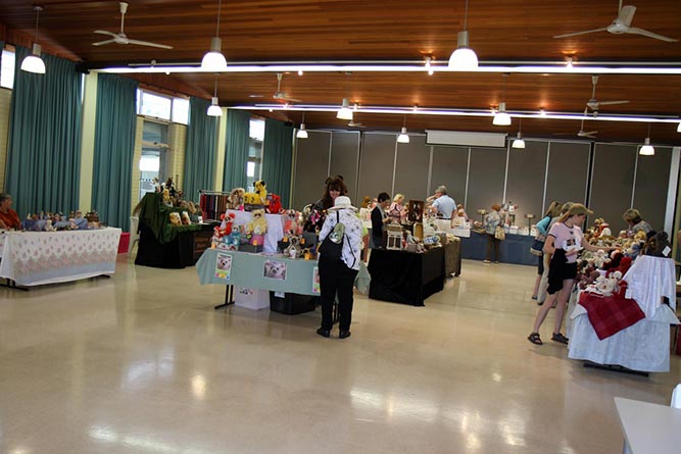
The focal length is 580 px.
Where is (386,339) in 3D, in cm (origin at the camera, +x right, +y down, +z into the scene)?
(42, 103, 530)

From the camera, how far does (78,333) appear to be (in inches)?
187

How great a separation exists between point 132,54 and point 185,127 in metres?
3.16

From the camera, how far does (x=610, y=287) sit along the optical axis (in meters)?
4.80

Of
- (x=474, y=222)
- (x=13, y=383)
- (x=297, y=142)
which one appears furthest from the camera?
(x=297, y=142)

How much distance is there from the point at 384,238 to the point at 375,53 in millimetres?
2423

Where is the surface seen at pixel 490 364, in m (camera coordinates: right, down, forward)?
(1.24, 1.14, 4.74)

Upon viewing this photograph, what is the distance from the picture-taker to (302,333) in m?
5.31

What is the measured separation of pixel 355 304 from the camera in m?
6.80

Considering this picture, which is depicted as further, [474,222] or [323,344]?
[474,222]

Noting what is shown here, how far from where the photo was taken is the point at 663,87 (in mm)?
8430

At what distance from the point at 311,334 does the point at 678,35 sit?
474 cm

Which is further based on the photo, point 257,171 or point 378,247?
point 257,171

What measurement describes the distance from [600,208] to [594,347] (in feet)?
33.3

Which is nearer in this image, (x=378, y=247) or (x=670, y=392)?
(x=670, y=392)

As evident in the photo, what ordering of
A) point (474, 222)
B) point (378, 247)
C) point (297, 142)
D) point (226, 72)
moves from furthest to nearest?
point (297, 142) → point (474, 222) → point (226, 72) → point (378, 247)

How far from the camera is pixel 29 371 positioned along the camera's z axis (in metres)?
3.77

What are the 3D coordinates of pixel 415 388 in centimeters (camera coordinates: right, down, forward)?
(52, 113, 402)

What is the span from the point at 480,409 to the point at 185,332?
2.63 metres

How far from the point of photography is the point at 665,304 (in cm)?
464

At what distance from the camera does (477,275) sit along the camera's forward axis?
33.4 feet

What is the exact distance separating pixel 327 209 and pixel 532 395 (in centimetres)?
262

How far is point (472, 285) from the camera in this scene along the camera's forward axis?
906 cm
